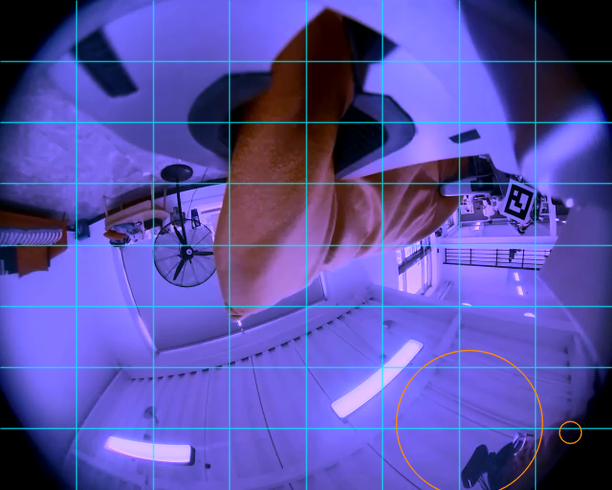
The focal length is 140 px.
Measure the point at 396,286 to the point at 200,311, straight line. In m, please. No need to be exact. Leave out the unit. 4.7
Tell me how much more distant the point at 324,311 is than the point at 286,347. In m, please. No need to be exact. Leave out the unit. 0.5
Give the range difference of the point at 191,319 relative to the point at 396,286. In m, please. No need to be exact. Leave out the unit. -1.7
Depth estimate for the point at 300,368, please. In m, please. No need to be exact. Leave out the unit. 1.7
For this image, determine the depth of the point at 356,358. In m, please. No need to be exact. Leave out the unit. 1.6
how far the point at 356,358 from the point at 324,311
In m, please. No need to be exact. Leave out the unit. 1.1
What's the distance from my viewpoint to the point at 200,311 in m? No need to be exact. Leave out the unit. 2.0
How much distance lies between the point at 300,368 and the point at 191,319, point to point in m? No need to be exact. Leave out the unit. 1.9
